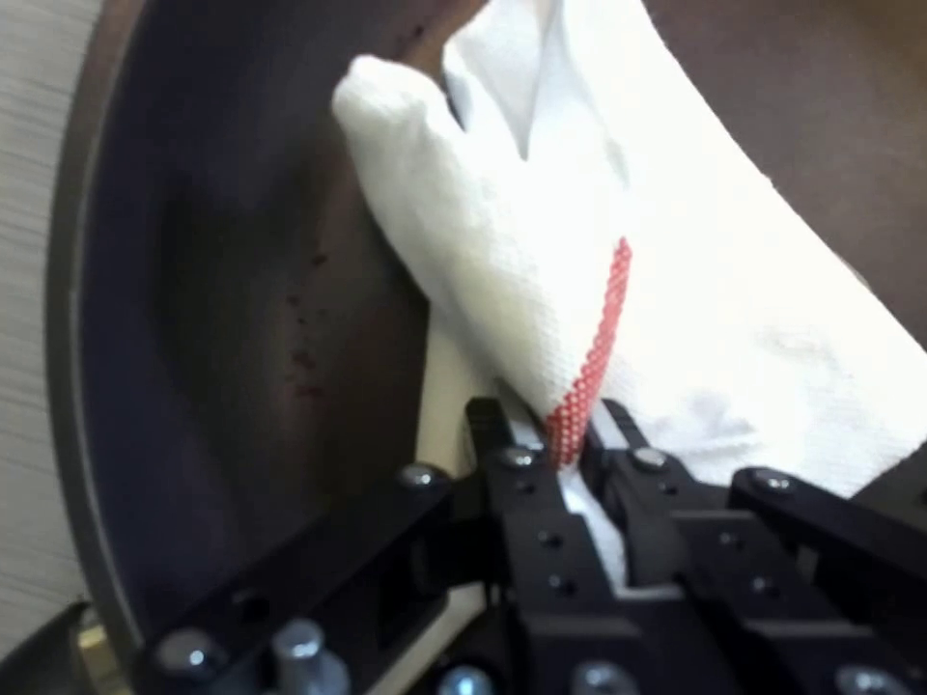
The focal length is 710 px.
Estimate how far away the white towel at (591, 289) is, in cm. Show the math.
Real span ≈ 10.0 cm
Edges: (423, 428), (749, 160)
Span in pixels = sqrt((749 - 423)^2 + (428 - 160)^2) = 422 px
Depth = focal length * real span / span in pixels = 710 * 10.0 / 422 = 16.8 cm
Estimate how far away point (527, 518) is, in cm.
10.4
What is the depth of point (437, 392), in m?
0.176
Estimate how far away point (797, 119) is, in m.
0.177
